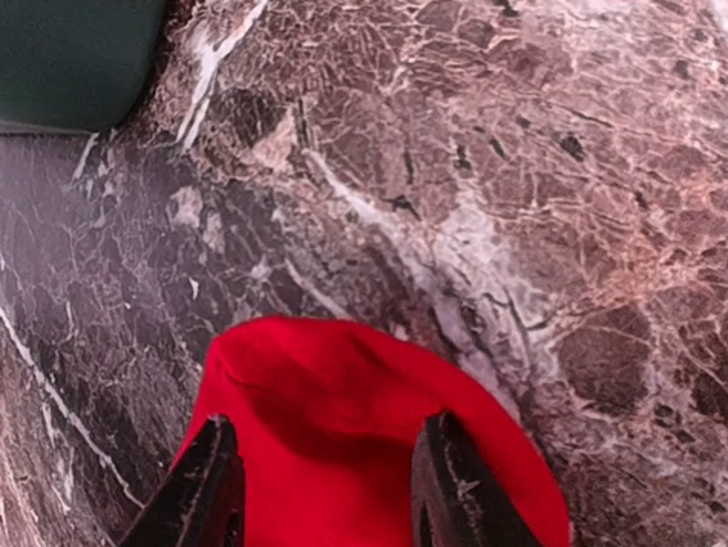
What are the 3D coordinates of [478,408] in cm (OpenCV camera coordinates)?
(2.0, 2.3, 8.8)

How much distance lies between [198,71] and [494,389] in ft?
0.38

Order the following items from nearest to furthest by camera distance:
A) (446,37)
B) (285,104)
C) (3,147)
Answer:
(446,37) → (285,104) → (3,147)

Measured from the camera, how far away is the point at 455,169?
0.310ft

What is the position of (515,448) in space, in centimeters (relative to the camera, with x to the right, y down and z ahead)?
(2.6, 3.0, 8.4)

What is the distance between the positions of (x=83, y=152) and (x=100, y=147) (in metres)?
0.01

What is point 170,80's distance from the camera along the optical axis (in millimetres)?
146

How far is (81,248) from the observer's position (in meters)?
0.17

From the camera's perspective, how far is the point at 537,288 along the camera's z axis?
0.281 ft

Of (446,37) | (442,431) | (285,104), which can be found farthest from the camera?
(285,104)

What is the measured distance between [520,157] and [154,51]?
12.3 cm

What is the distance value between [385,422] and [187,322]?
6.6 centimetres

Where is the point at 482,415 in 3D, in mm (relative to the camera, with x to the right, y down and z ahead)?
(21, 25, 88)

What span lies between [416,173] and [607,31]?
0.148 ft

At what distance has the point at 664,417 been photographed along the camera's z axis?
72 millimetres

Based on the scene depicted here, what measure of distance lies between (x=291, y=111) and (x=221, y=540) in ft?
0.30

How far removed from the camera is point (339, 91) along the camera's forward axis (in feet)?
0.36

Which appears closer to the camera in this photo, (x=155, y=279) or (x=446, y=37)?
(x=446, y=37)

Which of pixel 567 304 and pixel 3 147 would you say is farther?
pixel 3 147

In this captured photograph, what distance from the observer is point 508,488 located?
3.26 inches

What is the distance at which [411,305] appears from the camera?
0.324ft

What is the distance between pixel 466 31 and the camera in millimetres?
93
